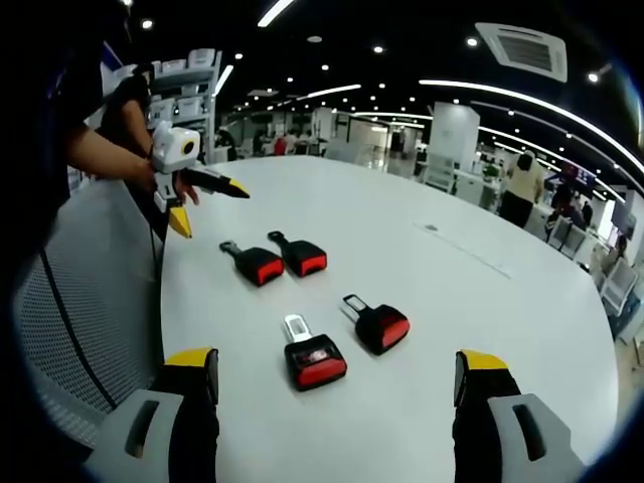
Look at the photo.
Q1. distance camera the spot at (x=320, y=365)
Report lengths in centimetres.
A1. ~16.9 cm

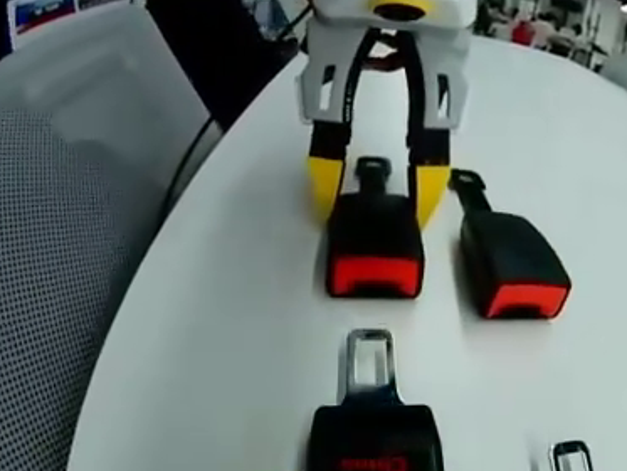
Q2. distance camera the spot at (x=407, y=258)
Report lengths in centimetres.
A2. ~17.3 cm

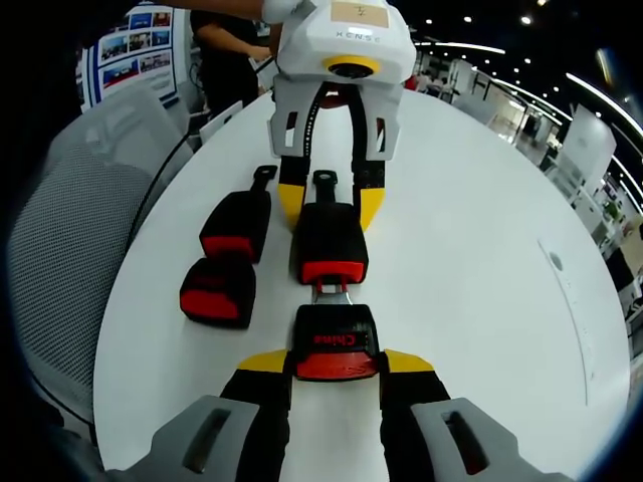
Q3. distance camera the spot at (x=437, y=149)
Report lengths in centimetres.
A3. ~36.7 cm

